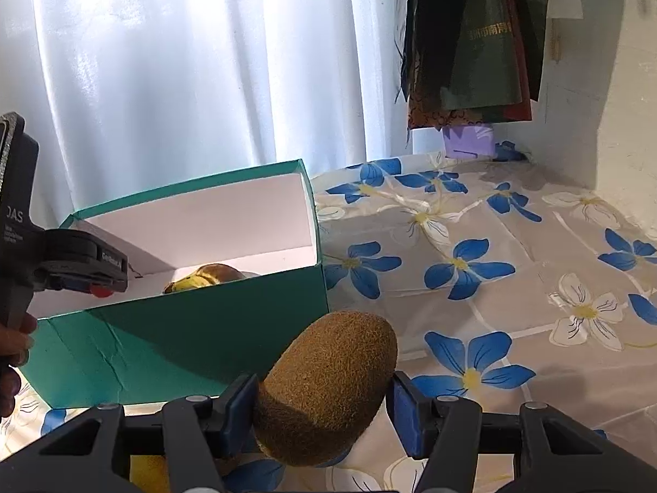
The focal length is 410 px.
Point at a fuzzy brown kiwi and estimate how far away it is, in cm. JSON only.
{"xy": [327, 390], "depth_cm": 11.5}
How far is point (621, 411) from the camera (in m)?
0.242
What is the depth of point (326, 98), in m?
0.601
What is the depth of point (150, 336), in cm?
27.2
